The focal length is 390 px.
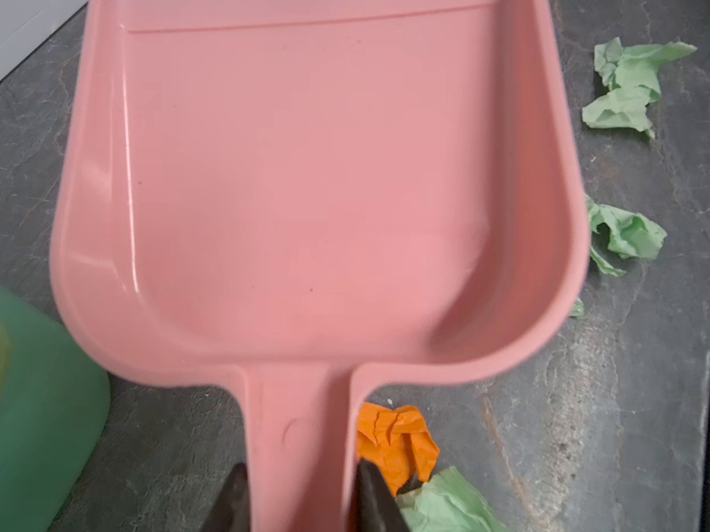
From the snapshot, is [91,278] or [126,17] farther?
[126,17]

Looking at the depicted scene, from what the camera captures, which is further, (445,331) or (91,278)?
(445,331)

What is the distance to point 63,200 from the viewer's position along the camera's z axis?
0.314 ft

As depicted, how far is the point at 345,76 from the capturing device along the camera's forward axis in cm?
13.1

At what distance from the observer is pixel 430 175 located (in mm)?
128

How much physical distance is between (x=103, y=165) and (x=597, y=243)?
1.092ft

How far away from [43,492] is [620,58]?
1.830ft

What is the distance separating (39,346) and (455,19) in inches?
9.34

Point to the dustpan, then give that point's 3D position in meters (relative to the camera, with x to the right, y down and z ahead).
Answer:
[313, 177], at (-0.014, -0.027, 0.126)

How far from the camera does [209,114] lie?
127 mm

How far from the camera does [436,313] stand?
4.88 inches

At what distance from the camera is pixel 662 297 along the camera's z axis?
0.991 feet

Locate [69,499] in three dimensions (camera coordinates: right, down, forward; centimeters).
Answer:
(-18.6, 14.2, 23.2)

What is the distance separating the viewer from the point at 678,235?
32.3cm

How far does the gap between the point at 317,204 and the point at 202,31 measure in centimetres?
7.2

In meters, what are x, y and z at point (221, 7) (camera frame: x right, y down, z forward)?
(-0.048, -0.086, 0.131)

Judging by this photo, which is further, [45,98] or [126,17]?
[45,98]

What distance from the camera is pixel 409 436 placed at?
24.3cm
